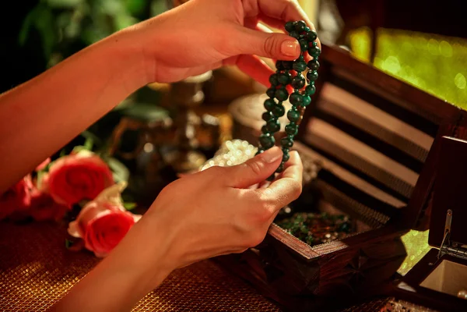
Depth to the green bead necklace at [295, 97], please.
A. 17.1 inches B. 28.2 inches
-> B
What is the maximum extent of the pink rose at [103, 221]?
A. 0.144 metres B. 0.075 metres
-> B
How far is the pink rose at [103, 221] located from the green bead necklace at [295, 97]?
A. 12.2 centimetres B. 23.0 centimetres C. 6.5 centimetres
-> B
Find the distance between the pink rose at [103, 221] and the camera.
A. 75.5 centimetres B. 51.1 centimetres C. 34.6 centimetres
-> A
